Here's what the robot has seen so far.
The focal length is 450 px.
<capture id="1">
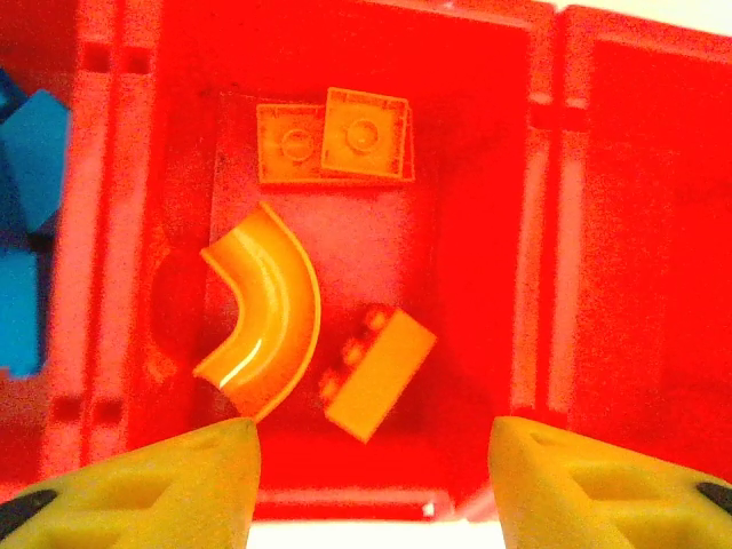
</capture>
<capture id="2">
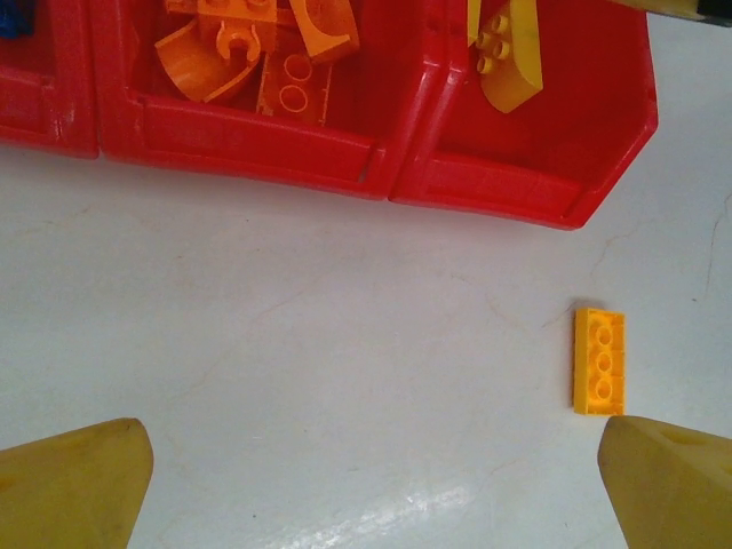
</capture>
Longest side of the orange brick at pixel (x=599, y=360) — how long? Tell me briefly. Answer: 6.5 centimeters or so.
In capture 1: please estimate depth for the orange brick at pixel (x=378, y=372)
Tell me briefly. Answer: Somewhere near 16.7 centimeters.
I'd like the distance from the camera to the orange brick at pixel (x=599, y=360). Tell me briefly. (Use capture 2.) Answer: Close to 28.1 centimeters.
